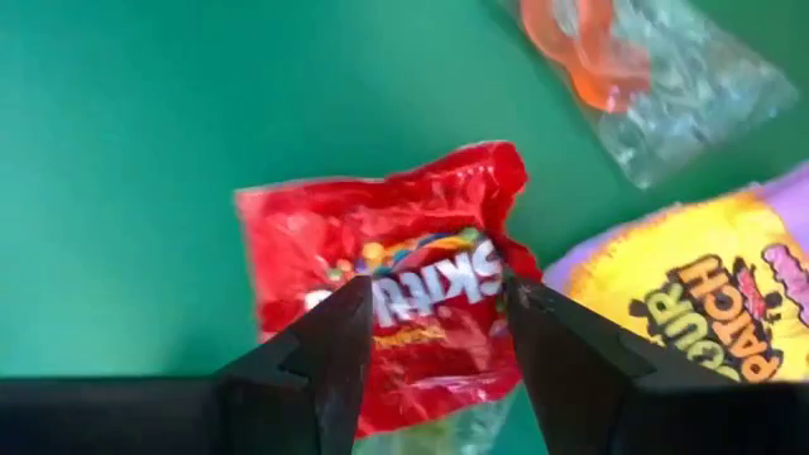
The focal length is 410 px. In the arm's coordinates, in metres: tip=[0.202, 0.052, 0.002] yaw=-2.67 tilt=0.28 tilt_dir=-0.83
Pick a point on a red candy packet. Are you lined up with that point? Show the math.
Red candy packet: pixel (393, 291)
Going straight down, the gripper lands at: (443, 295)
Offset right in the image ≈ -0.013 m
Offset up in the image ≈ 0.001 m
Image right, in the arm's axes = (cos(yaw), sin(yaw)) = (cos(-2.67), sin(-2.67)) = (-0.891, -0.454)
Image up, in the arm's axes = (-sin(yaw), cos(yaw)) = (0.454, -0.891)
Move = offset right × image right + offset up × image up = -0.013 × (-0.891, -0.454) + 0.001 × (0.454, -0.891) = (0.012, 0.005) m
Goal = tip + move = (0.202, 0.052) + (0.012, 0.005) = (0.214, 0.057) m
Length of the move = √(0.012² + 0.005²) = 0.013 m
Lined up (within 0.02 m)? 0.013 < 0.02, so yes
